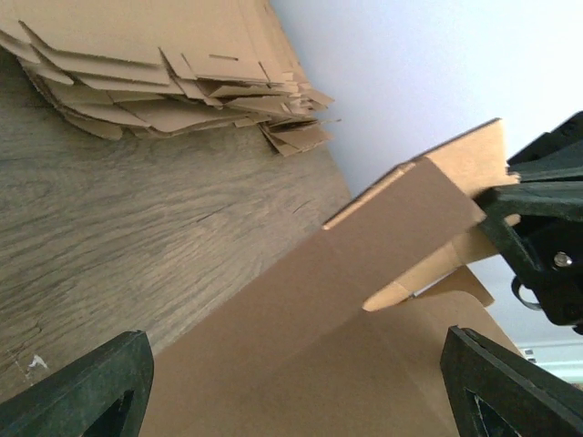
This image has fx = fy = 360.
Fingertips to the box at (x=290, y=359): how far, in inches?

0.6 in.

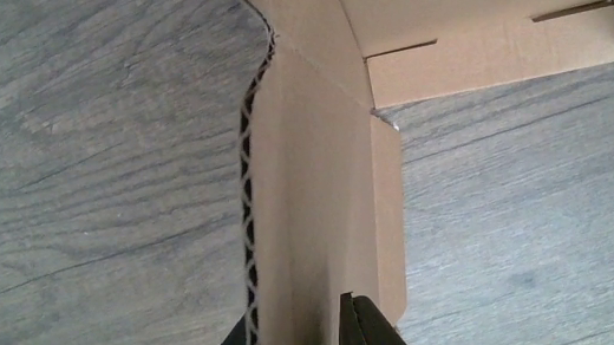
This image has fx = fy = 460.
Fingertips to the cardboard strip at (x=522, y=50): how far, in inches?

7.9 in.

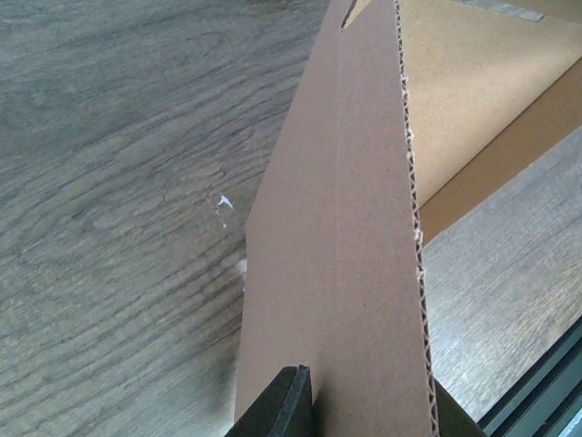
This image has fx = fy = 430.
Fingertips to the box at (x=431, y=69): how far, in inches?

5.5 in.

